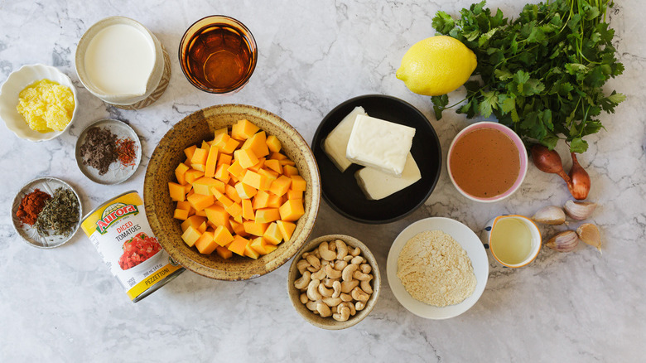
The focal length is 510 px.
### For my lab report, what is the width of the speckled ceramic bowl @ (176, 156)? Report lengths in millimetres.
182 mm.

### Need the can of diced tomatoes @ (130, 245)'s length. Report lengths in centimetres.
11.1 cm.

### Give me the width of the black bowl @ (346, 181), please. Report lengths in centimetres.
15.4 cm.

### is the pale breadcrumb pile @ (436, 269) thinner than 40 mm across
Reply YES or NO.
NO.

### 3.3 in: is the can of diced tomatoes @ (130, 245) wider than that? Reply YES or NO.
NO.

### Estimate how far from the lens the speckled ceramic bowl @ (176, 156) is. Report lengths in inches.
21.3 in.

